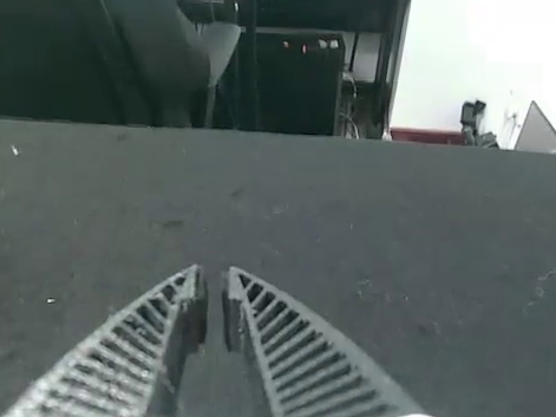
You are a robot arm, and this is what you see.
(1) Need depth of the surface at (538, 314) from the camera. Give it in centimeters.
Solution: It's about 28.5 centimeters away.
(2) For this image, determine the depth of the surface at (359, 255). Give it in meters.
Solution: That's 0.317 meters.
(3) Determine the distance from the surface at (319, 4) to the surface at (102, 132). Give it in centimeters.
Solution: It's about 114.9 centimeters.
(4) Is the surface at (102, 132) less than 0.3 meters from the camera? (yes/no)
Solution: No.
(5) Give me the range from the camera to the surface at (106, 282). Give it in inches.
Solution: Roughly 11.9 inches from the viewpoint.
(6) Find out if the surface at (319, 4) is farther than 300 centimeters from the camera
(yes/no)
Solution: No.
